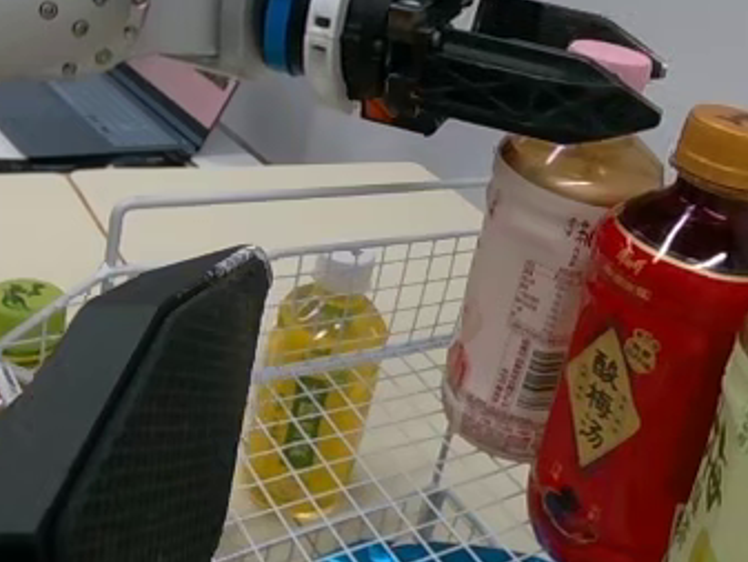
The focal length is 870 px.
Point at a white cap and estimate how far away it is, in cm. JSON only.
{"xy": [349, 267], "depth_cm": 45.2}
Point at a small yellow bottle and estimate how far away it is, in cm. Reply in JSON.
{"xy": [309, 416], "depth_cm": 45.4}
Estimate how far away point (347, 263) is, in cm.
45.2
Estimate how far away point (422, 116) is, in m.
0.31
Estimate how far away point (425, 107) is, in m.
0.31
